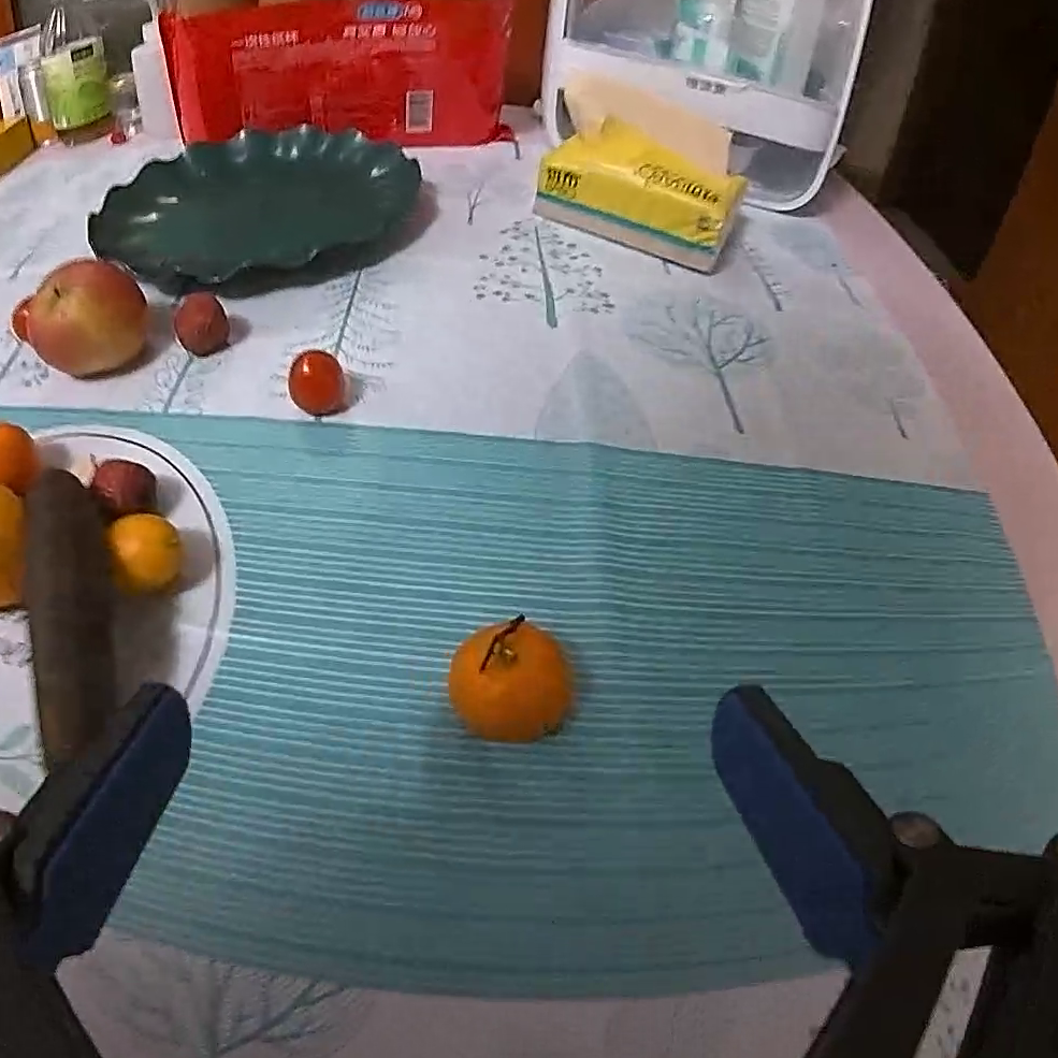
Prompt: If you scatter-plot the objects' pixel coordinates on matplotlib's default y-up axes without inverting them, which of the dark banana or the dark red fruit located at (201, 322) is plotted higher?
Response: The dark banana

Prompt: If the gripper were lined up over the tomato located at (318, 380) but meant to reach the apple, which way should it shift in the image, right or left?
Response: Left

Prompt: Sweeping a sheet leftward across the whole view, which ends up covered first: the dark red fruit located at (201, 322) or the yellow tissue pack?
Response: The yellow tissue pack

Prompt: Would a student be correct in claiming the camera is closer to the yellow tissue pack than to the dark banana?
Response: No

Prompt: For an observer way out past the tomato located at (318, 380) and the loose orange located at (509, 683), facing the camera, which would be the background object, the loose orange located at (509, 683) or the tomato located at (318, 380)?
Response: The loose orange

Prompt: A scan reads the image's pixels row by row starting from the bottom. Which does it reach first, the apple or the loose orange located at (509, 683)?
Response: The loose orange

